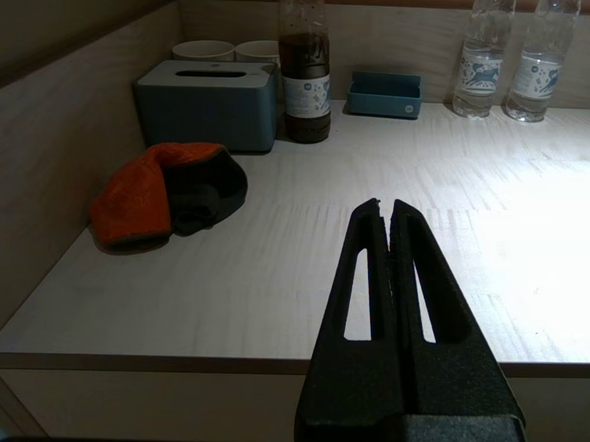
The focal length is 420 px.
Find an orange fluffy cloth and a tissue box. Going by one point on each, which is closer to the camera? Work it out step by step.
Orange fluffy cloth: at (178, 188), depth ≈ 42.5 cm
Tissue box: at (204, 99), depth ≈ 50.0 cm
Compare the depths: 42.5 < 50.0
Closer to the camera: orange fluffy cloth
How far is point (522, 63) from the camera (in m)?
0.643
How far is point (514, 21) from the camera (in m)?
0.636
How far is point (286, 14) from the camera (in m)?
0.494
